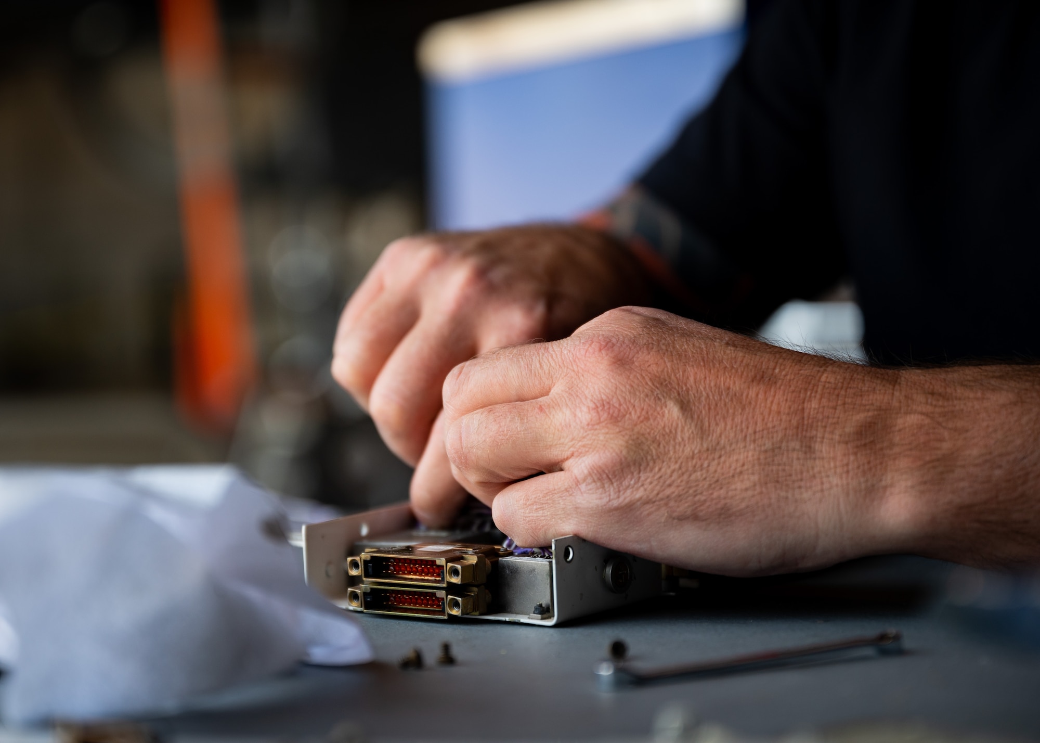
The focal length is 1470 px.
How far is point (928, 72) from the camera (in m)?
0.616
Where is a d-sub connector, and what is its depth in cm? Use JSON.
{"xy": [417, 601], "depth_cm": 41.9}
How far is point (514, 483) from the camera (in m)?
0.429
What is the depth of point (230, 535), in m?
0.383
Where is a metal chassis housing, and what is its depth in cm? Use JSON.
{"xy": [566, 573], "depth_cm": 39.9}
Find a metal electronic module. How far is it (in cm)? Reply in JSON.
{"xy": [468, 571], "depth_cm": 40.3}
